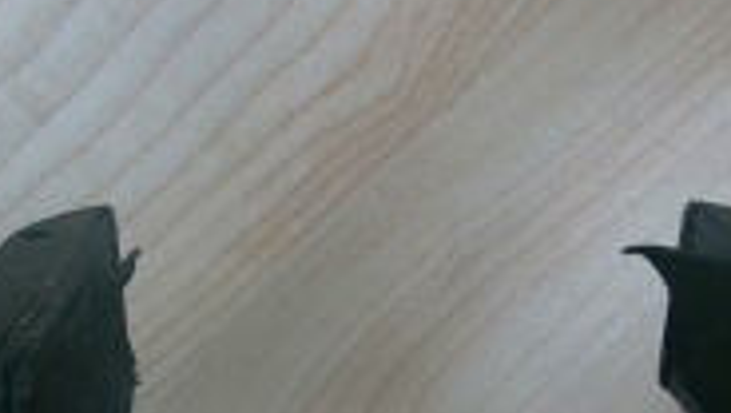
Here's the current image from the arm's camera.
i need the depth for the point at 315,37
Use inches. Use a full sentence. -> From where the picture was taken, the point at 315,37 is about 7in away.
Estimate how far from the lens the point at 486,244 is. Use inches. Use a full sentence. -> The camera sees the point at 486,244 at a depth of 7in.
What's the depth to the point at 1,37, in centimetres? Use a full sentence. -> Along the camera's viewing axis, the point at 1,37 is 18cm out.
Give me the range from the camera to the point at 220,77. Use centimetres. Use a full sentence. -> The point at 220,77 is at a depth of 18cm.
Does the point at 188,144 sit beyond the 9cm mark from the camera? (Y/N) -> Y
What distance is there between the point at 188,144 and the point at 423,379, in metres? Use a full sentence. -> Going straight from the point at 188,144 to the point at 423,379 covers 0.07m.
